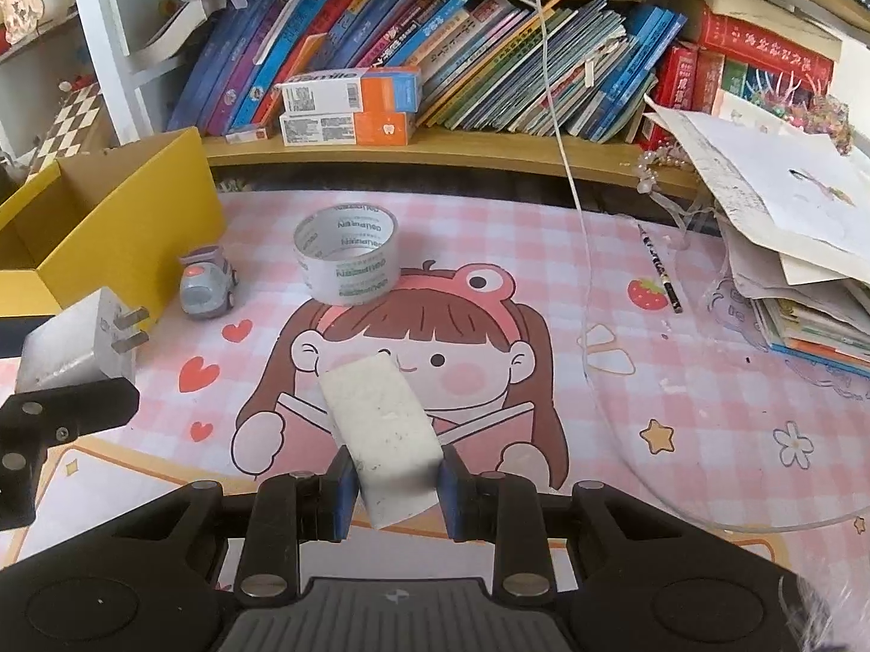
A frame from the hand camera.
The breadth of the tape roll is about 7.5 cm.
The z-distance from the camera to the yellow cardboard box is 27.8 cm.
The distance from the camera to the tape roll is 37.4 cm.
